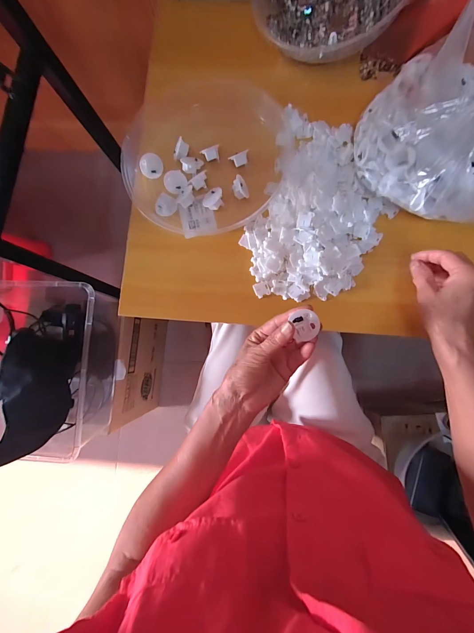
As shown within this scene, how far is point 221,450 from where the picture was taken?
1.039 feet

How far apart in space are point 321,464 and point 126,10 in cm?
92.9

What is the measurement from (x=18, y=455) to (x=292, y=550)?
0.463 metres

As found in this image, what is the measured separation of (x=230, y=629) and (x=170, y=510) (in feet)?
0.465

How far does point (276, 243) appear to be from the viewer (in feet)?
1.328

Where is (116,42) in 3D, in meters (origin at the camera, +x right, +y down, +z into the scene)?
(-0.267, -0.608, 0.650)

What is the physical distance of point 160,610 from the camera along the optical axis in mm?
181

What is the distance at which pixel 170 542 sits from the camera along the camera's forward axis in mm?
229

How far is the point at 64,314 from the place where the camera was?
617mm

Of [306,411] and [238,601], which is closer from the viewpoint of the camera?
[238,601]

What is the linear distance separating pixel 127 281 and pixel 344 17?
0.487 meters

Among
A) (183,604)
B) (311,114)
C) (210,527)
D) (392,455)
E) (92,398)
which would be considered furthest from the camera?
(392,455)

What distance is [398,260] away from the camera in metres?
0.405

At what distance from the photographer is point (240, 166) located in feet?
1.383

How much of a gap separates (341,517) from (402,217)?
14.67 inches

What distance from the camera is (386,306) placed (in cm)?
40.0

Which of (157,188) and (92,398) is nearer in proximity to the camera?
(157,188)

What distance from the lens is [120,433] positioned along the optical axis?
93.8cm

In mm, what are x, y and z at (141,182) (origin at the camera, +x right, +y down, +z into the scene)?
(-146, -204, 449)

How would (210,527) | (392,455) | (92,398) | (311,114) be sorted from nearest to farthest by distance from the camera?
(210,527) → (311,114) → (92,398) → (392,455)

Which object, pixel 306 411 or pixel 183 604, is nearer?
pixel 183 604

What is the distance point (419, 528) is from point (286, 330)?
0.665 ft

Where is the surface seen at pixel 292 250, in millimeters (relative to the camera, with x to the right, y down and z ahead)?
(76, -90, 405)
